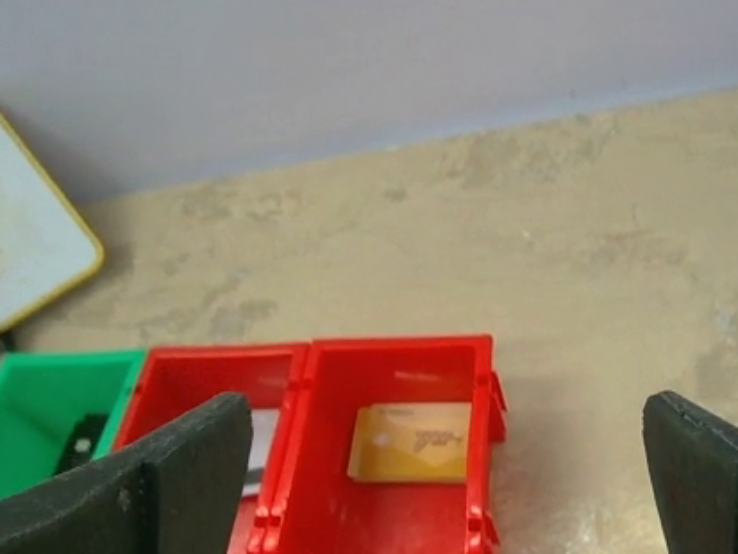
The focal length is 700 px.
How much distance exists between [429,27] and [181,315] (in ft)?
1.075

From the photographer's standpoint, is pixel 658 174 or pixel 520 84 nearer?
pixel 658 174

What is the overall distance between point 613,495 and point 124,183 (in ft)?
1.922

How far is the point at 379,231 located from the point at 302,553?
304 mm

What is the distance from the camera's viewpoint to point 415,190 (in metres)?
0.647

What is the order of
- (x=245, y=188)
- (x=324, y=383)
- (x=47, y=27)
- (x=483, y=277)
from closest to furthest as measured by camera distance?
(x=324, y=383) < (x=483, y=277) < (x=47, y=27) < (x=245, y=188)

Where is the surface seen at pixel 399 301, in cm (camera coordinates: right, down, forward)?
(2.5, 2.0, 56.9)

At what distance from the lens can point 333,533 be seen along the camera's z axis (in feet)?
1.428

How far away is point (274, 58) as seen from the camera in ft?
2.132

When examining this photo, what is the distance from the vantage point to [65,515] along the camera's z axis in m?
0.085

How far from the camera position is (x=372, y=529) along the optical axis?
445 mm

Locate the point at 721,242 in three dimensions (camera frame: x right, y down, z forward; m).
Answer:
(0.268, -0.028, 0.511)

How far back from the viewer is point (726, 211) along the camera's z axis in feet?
1.731

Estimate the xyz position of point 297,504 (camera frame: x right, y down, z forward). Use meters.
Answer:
(-0.041, 0.130, 0.399)

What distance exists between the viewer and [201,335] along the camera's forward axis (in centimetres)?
60.9

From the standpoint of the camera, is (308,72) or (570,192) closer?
(570,192)

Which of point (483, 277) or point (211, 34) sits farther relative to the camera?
point (211, 34)

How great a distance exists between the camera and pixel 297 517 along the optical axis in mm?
398

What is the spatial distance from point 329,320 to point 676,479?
1.517 feet

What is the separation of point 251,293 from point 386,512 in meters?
0.248

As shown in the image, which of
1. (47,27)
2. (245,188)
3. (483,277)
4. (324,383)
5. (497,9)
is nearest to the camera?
(324,383)

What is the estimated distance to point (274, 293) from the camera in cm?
61.4

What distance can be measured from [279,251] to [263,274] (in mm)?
28
